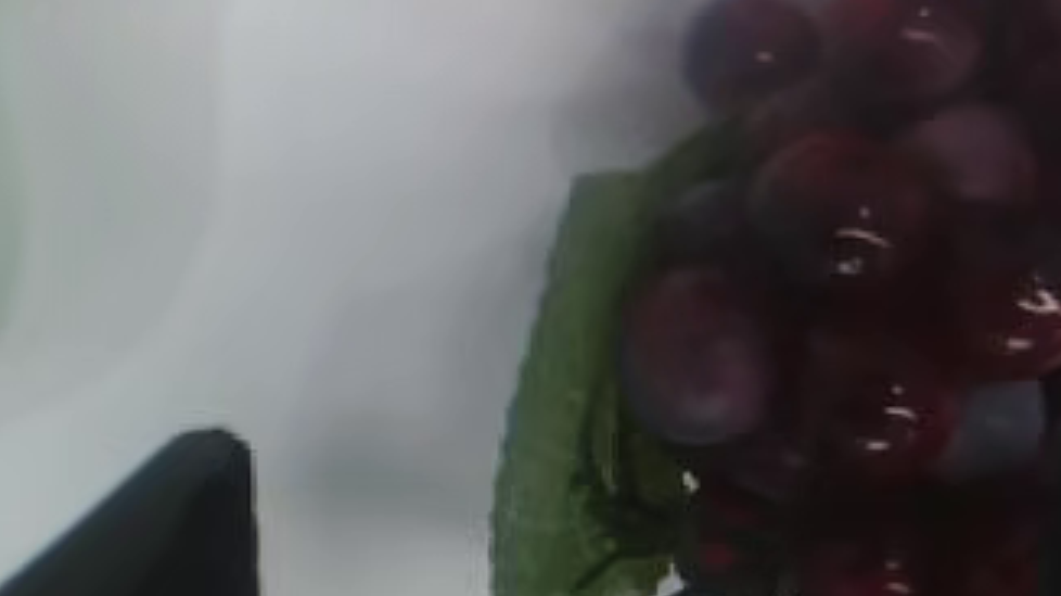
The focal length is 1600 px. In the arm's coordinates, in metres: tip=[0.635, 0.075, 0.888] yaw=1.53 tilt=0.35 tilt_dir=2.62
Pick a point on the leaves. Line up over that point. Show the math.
Leaves: pixel (587, 532)
Where the gripper would land: (561, 380)
Offset right in the picture ≈ 0.005 m
Offset up in the picture ≈ -0.019 m
Picture right, in the arm's axes = (cos(yaw), sin(yaw)) = (cos(1.53), sin(1.53)) = (0.041, 0.999)
Picture up, in the arm's axes = (-sin(yaw), cos(yaw)) = (-0.999, 0.041)
Move = offset right * picture right + offset up * picture up = 0.005 * (0.041, 0.999) + (-0.019) * (-0.999, 0.041) = (0.019, 0.004) m
Target = tip + move = (0.635, 0.075) + (0.019, 0.004) = (0.654, 0.079) m
Length of the move = sqrt(0.019^2 + 0.004^2) = 0.019 m
Already lined up (within 0.02 m)? 0.019 < 0.02, so yes
